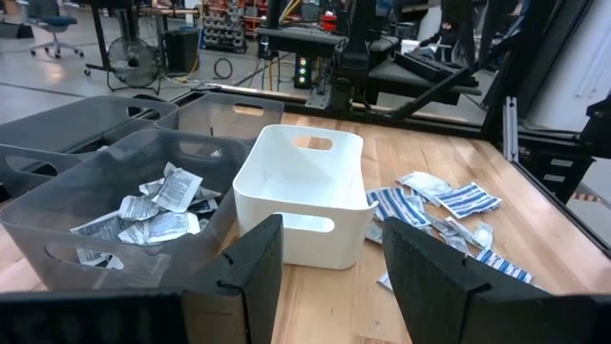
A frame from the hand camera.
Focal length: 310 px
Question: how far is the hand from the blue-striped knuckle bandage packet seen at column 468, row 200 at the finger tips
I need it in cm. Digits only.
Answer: 42.5

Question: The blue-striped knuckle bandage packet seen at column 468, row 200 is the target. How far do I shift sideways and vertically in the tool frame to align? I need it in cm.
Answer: 23.1 to the right, then 13.9 down

